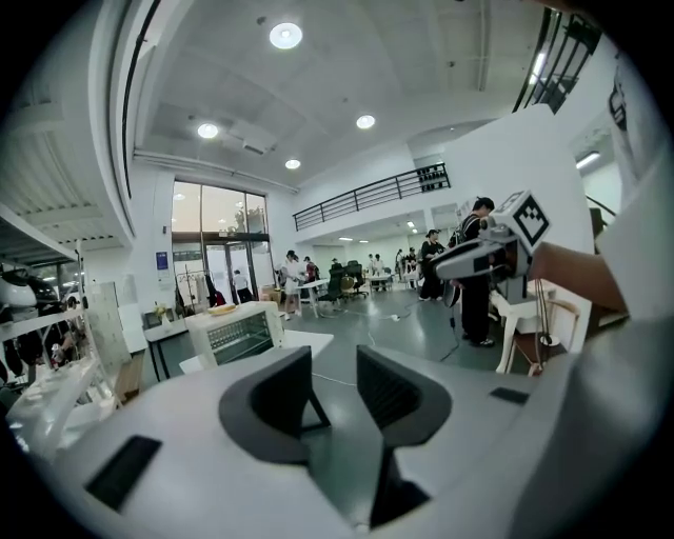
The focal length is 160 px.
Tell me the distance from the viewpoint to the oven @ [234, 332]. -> It's roughly 0.82 metres from the lens.
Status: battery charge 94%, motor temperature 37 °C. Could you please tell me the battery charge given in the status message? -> 94%
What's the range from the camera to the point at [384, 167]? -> Somewhere near 4.60 metres.
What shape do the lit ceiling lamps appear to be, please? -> Round
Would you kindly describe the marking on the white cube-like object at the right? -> A black-and-white square marker pattern
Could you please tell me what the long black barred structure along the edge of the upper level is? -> It is a railing along the balcony.
